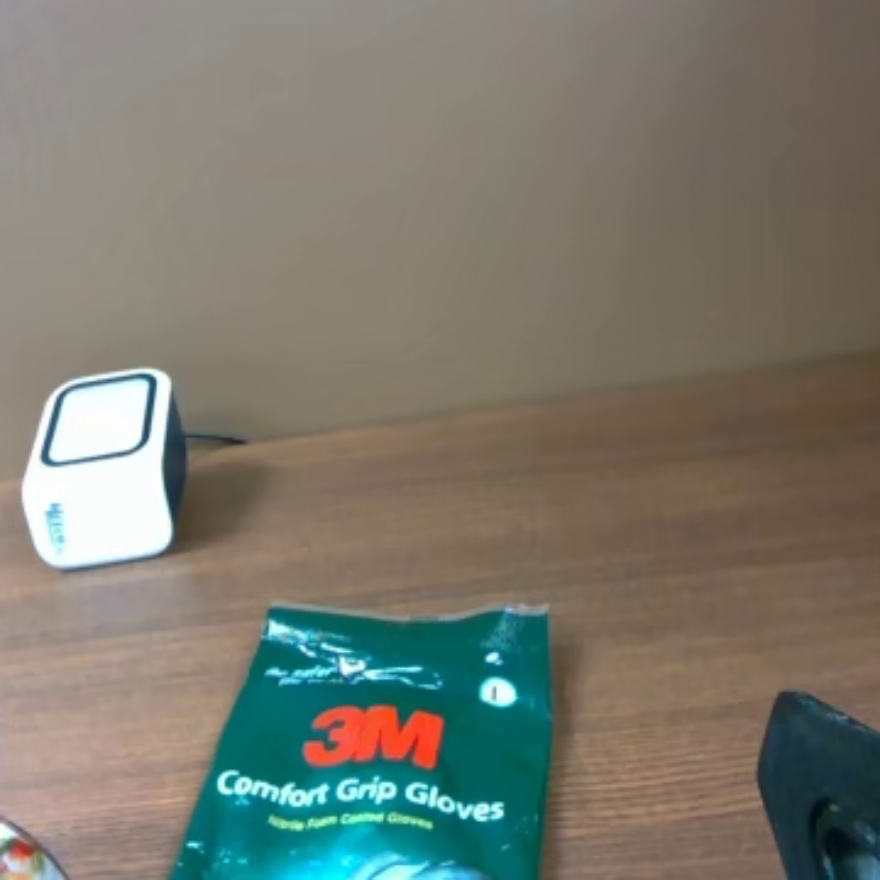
(1) In the wrist-mounted camera's frame, is an up or a down shift needed to point at the green pack?
Solution: down
(2) How far ahead, along the approach direction, is the green pack from the gripper fingers?
Solution: around 14.5 centimeters
